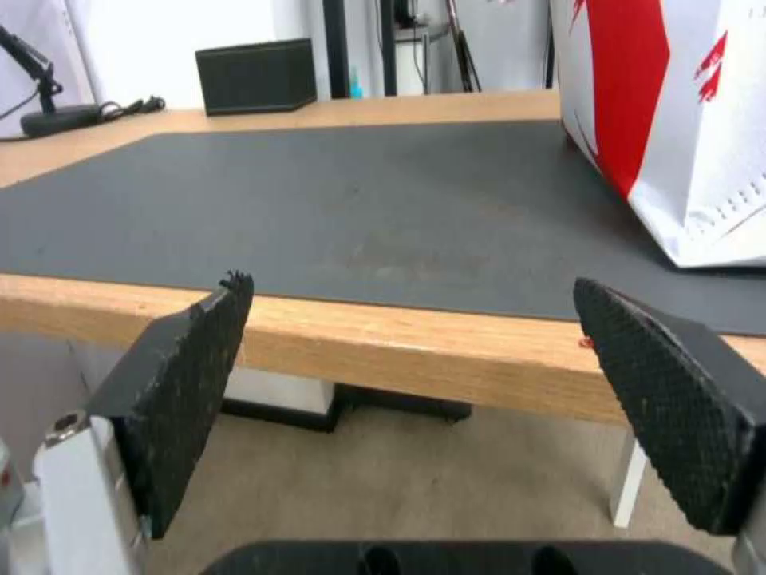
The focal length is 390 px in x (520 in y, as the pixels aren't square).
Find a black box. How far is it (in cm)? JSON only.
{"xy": [267, 77], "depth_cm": 74.2}
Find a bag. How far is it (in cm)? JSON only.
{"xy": [663, 77], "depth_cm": 21.2}
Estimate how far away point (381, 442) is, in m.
1.218
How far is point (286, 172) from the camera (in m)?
0.461
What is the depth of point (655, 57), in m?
0.216
